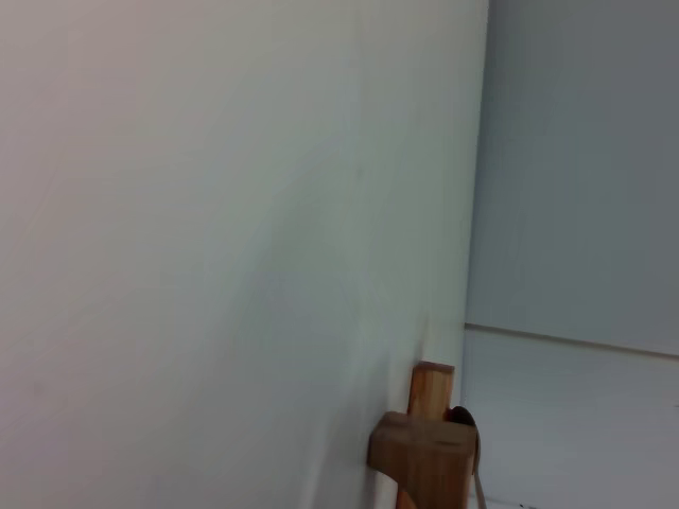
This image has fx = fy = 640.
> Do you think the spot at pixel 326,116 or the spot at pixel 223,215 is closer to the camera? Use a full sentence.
Measured from the camera, the closer of the spot at pixel 326,116 and the spot at pixel 223,215 is the spot at pixel 223,215.
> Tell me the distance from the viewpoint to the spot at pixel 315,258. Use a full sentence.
The estimated depth of the spot at pixel 315,258 from the camera is 125 mm.
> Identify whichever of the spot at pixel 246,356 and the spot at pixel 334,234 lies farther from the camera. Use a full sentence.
For the spot at pixel 246,356 versus the spot at pixel 334,234, the deeper object is the spot at pixel 334,234.
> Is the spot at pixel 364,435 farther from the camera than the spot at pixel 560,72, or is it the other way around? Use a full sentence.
Between the spot at pixel 560,72 and the spot at pixel 364,435, the one that lies farther from the camera is the spot at pixel 560,72.
